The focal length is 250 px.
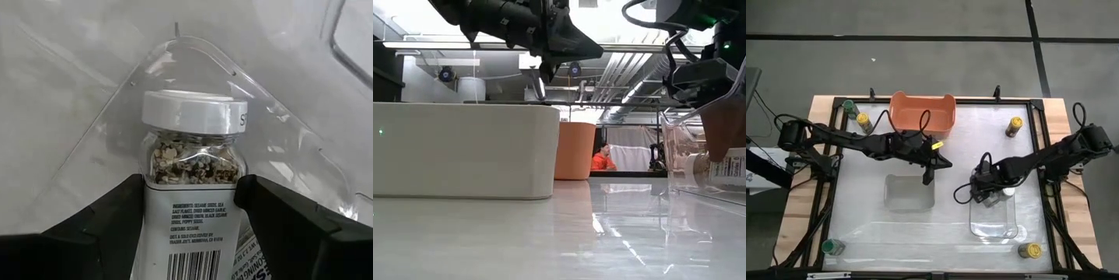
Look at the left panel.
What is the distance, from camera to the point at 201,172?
0.343 ft

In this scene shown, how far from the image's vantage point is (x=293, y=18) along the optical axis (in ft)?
0.416

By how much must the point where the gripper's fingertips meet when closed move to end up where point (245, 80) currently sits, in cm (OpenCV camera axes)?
(2.6, -5.0, 2.2)

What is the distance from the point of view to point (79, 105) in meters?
0.132

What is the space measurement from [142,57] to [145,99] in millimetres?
30

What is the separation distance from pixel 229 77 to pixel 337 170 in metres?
0.084

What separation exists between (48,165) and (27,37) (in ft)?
0.227

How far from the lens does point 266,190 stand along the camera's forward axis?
0.088m

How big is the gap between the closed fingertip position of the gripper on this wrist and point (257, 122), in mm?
52

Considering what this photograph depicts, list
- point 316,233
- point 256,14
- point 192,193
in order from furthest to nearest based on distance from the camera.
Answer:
point 256,14 → point 192,193 → point 316,233

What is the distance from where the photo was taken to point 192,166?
0.104 metres

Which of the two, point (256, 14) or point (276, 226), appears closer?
point (276, 226)

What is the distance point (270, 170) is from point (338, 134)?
0.043 metres

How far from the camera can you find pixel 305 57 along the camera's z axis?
13.2cm

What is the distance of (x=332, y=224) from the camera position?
6.3cm

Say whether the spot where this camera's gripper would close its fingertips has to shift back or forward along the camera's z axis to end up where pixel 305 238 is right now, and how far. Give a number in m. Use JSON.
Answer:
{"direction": "back", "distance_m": 0.043}

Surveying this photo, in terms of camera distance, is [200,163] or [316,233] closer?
[316,233]

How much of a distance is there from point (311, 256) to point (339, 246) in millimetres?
12

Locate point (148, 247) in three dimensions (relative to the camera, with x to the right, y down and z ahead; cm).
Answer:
(-1.5, 4.3, 10.0)

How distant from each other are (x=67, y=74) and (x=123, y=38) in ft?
0.113

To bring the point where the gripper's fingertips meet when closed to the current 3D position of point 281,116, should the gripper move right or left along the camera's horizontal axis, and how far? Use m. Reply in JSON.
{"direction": "right", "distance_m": 0.047}

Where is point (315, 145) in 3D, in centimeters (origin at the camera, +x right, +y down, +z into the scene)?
(7.2, 0.3, 14.5)

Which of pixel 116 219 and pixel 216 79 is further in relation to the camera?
pixel 216 79

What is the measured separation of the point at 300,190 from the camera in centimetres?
14.6

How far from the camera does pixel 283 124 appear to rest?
5.47 inches

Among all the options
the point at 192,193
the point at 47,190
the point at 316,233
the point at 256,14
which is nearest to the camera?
the point at 316,233

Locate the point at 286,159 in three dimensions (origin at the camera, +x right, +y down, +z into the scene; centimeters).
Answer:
(5.5, 1.1, 14.3)
